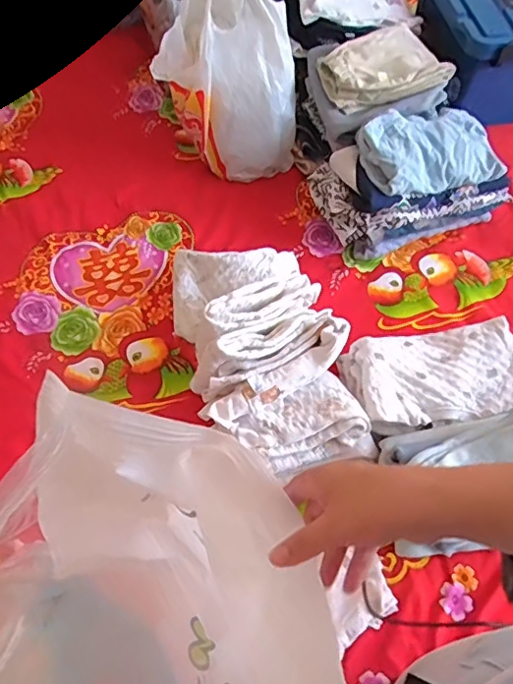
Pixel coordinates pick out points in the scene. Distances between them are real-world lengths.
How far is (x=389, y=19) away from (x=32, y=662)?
134.9 centimetres

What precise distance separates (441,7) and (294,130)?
42.9cm

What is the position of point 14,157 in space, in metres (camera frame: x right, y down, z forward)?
(-0.562, -0.428, 1.251)

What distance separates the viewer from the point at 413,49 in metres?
1.15

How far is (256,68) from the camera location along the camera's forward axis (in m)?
1.02

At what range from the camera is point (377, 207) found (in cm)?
104.3

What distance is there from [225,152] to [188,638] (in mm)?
900

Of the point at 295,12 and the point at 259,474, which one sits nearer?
the point at 259,474

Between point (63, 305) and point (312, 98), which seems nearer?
point (63, 305)

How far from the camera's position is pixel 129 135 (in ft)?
4.25

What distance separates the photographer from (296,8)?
110.7cm

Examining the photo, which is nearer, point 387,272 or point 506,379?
point 506,379

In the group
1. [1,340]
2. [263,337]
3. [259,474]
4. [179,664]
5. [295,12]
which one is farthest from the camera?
[295,12]

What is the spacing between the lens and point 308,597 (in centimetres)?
39.0

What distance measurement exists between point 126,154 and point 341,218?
1.799 ft

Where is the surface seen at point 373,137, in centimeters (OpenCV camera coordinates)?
(21.9, -38.3, 102.4)

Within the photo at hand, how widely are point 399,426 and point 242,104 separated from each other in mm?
665

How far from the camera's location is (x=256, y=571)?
16.63 inches

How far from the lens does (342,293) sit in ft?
3.50

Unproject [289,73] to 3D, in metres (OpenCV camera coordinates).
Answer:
(0.065, -0.529, 1.076)

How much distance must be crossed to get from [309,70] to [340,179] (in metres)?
0.30

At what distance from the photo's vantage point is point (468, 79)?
47.53 inches

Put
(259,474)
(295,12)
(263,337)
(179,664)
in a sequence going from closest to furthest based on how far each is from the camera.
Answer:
(259,474) → (179,664) → (263,337) → (295,12)
